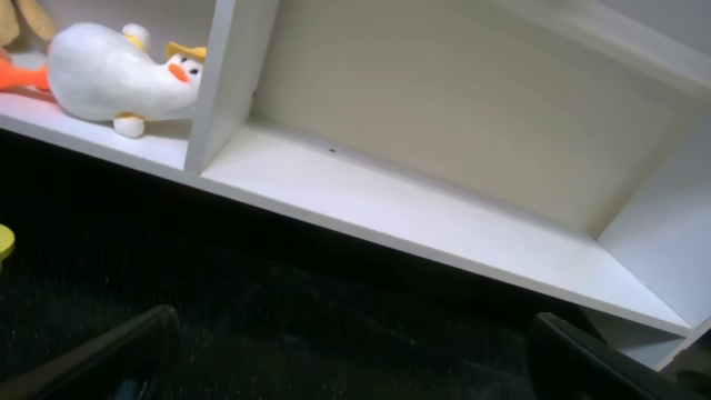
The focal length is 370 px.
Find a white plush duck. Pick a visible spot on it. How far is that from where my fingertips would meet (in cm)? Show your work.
Where the fingertips would meet: pixel (354, 315), depth ≈ 9.9 cm
White plush duck: pixel (112, 78), depth ≈ 29.1 cm
Ahead = object depth - fingertip depth = 29.1 - 9.9 = 19.2 cm
Right of the fingertips ≈ -19.5 cm
Down from the fingertips ≈ -13.2 cm
Distance = √(ahead² + right² + down²) = √(19.2² + (-19.5)² + (-13.2)²) = 30.4 cm
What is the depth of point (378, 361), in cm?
31.5
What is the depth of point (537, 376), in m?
0.092
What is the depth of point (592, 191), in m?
0.527
